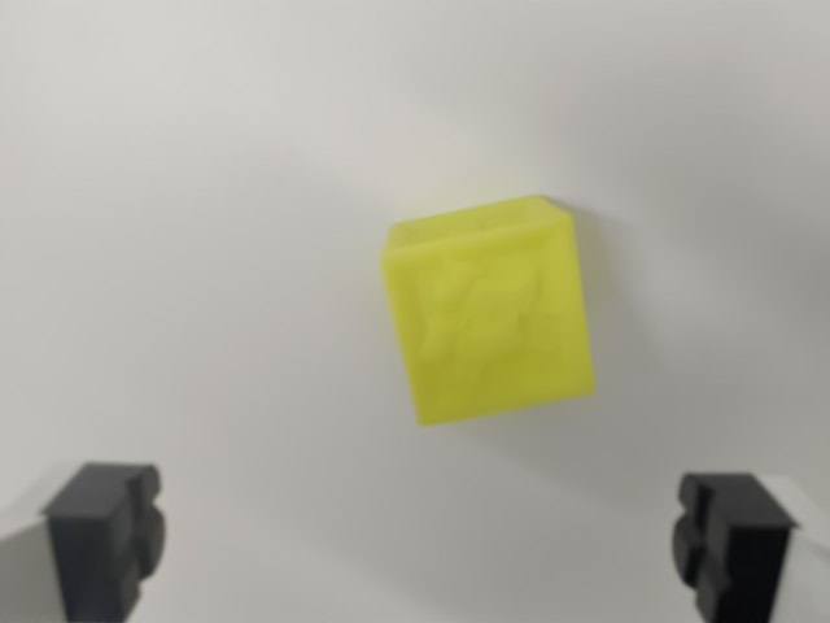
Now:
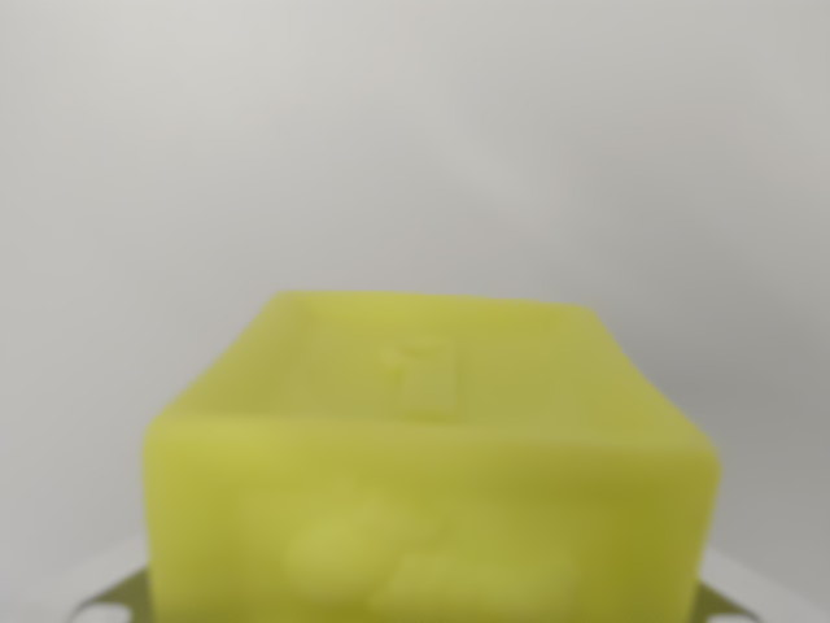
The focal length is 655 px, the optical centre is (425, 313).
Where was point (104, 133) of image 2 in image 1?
[68, 236]
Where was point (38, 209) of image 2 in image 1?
[16, 343]
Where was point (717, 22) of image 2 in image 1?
out of view
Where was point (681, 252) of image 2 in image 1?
[806, 204]
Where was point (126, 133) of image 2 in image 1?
[93, 229]
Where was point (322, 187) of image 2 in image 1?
[340, 235]
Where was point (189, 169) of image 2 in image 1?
[178, 253]
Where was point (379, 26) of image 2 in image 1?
[363, 21]
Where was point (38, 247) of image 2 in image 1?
[28, 386]
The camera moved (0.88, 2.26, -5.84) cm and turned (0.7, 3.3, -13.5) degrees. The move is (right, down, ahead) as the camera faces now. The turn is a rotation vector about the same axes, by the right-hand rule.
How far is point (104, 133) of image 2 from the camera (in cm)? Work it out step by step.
In image 1: (68, 236)
Lens distortion: small
With the camera's turn undone = (68, 236) rotated by (-0.7, -3.3, 13.5) degrees = (47, 153)
Parallax in x = 47 − 104 = -57 px
Pixels from centre = 47 − 425 = -378 px
Depth = (focal length × move right − pixels from centre × move ahead) ÷ parallax = (655 × 0.88 − (-378) × (-5.84)) ÷ (-57) = (576.4 − 2207.52) ÷ (-57) = -1631.12 ÷ (-57) = 28.6 cm
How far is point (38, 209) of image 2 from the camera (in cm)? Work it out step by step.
In image 1: (16, 343)
Lens distortion: small
With the camera's turn undone = (16, 343) rotated by (-0.7, -3.3, 13.5) degrees = (-34, 248)
Parallax in x = -34 − 38 = -72 px
Pixels from centre = -34 − 425 = -459 px
Depth = (focal length × move right − pixels from centre × move ahead) ÷ parallax = (655 × 0.88 − (-459) × (-5.84)) ÷ (-72) = (576.4 − 2680.56) ÷ (-72) = -2104.16 ÷ (-72) = 29.2 cm
